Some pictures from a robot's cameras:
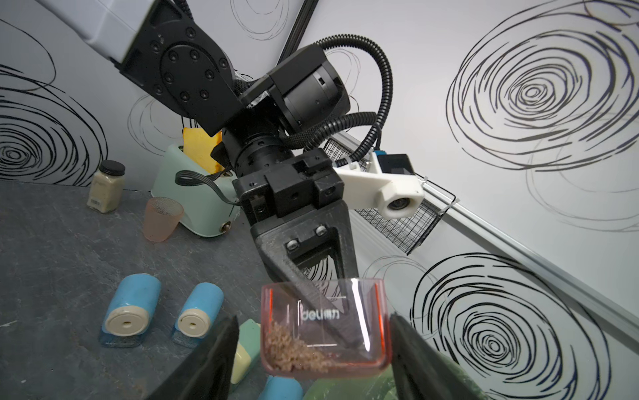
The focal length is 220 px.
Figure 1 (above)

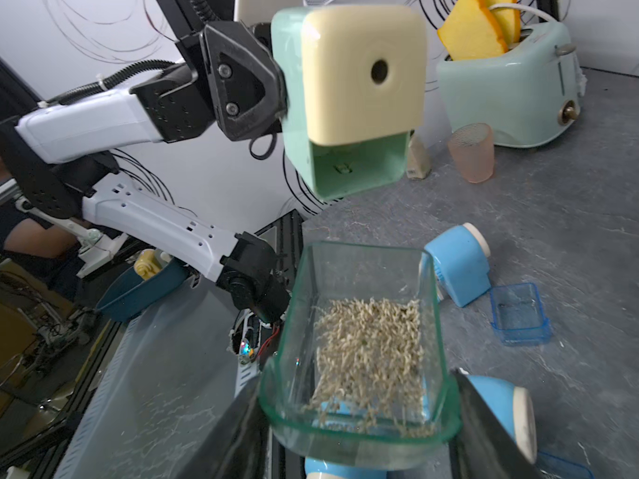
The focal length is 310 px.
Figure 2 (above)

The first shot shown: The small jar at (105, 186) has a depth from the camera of 19.0 inches.
